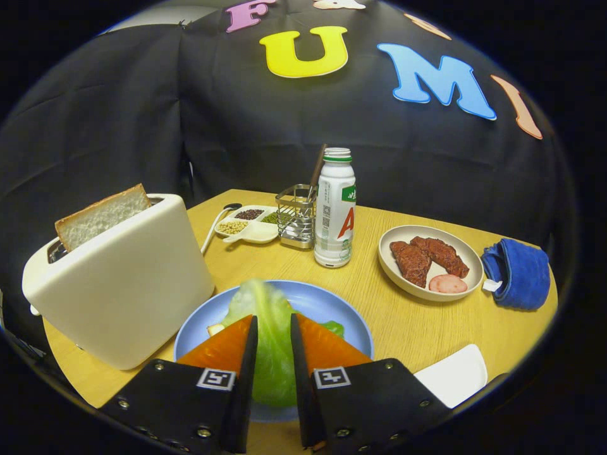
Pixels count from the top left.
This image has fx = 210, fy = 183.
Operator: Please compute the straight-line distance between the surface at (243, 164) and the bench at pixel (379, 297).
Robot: 65.5 cm.
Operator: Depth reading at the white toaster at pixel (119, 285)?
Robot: 12.1 cm.
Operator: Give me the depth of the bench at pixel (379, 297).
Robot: 26.7 cm.
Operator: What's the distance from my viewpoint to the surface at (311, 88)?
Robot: 48.5 cm.
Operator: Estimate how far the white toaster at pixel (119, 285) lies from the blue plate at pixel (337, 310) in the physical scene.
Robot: 23.2 cm.
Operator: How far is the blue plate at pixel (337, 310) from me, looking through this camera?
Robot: 22.1 cm.
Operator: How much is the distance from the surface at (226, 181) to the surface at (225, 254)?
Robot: 50.1 cm.
